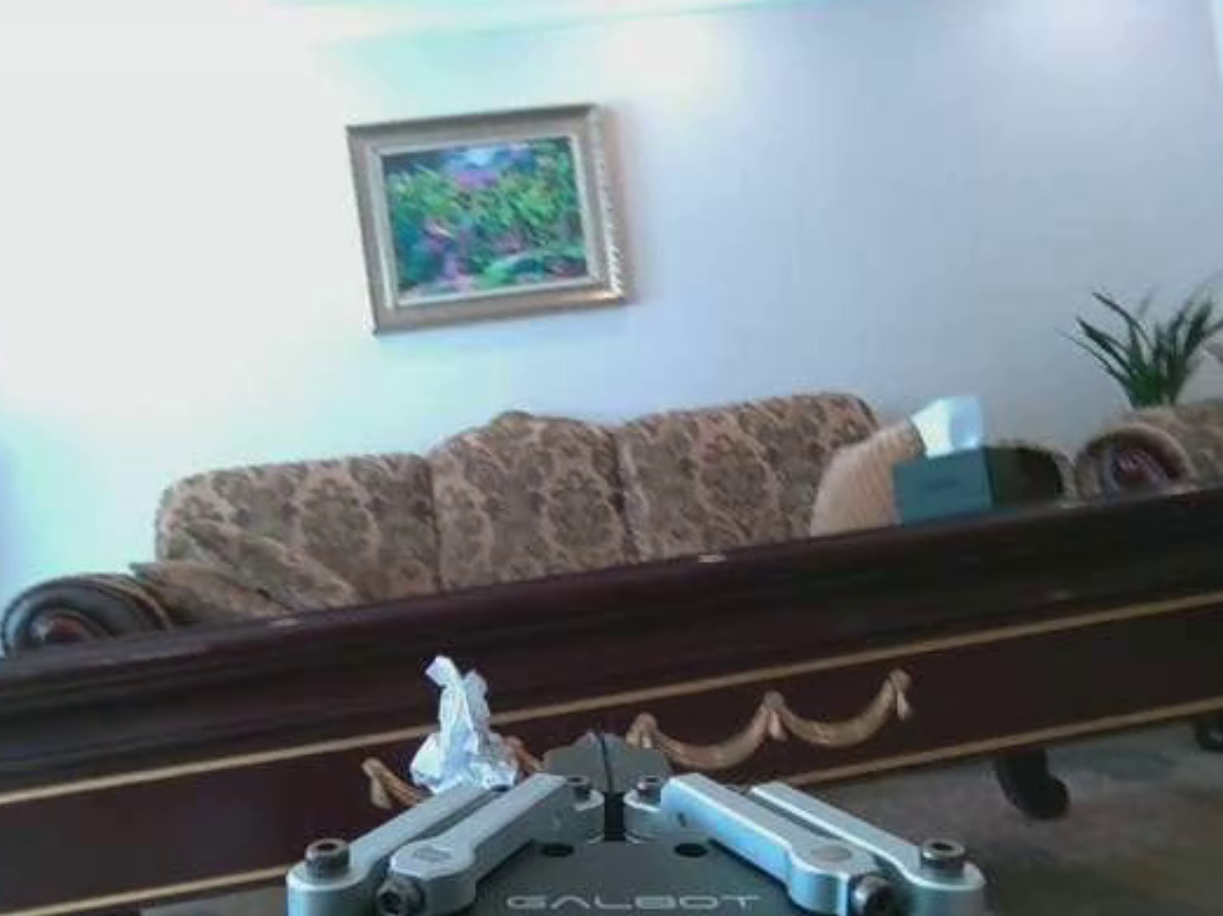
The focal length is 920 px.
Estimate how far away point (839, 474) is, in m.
2.420
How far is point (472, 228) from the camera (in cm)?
289.1
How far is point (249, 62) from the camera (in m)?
2.868
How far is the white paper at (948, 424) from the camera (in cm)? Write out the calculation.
Physical span ≈ 7.9 cm
Endpoints: (919, 431), (981, 418)
Apparent span = √((981 - 919)² + (431 - 418)²) = 63 px
Distance = focal length × physical span / apparent span = 920 × 7.9 / 63 = 115.4 cm
